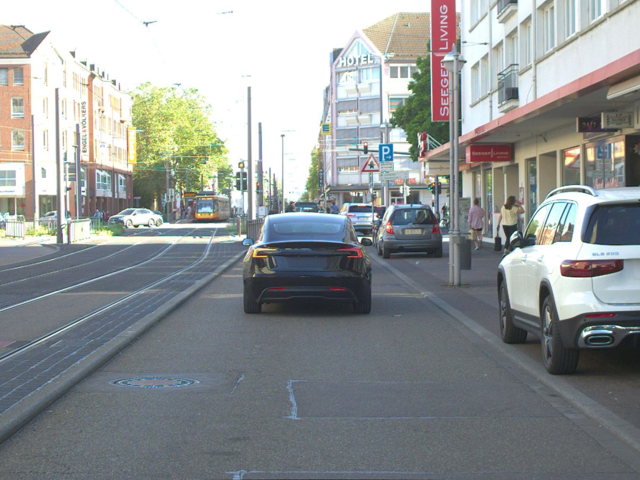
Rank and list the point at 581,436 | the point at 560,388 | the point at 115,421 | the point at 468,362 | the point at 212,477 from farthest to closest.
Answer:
the point at 468,362 → the point at 560,388 → the point at 115,421 → the point at 581,436 → the point at 212,477

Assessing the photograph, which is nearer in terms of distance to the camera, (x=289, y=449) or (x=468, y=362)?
(x=289, y=449)

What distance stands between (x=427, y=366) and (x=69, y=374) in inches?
137

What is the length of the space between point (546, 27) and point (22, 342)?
83.6 feet

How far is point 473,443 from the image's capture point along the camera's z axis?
8878 mm

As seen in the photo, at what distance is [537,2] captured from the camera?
3928 cm

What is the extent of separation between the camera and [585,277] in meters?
11.8

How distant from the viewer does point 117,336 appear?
1516cm

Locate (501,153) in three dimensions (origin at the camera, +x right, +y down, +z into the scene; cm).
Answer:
(547, -259, 4132)

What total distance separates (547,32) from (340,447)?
30064 mm

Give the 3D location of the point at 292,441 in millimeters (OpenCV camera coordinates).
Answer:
(-180, 1302, 8902)

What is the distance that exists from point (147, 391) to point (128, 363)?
6.52ft

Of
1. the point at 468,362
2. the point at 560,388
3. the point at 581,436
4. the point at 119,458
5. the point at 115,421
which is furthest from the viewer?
the point at 468,362

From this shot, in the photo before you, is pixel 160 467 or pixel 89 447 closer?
pixel 160 467

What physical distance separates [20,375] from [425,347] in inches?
192

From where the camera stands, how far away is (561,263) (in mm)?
12339

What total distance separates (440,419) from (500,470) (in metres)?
1.90

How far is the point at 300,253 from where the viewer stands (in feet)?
61.3

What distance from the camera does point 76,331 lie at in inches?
617

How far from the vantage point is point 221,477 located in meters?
7.78

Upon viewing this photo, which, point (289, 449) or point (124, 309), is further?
point (124, 309)

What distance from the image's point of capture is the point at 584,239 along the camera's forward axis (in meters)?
11.9

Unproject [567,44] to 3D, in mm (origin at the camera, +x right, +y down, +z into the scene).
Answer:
(6183, -4854, 34299)
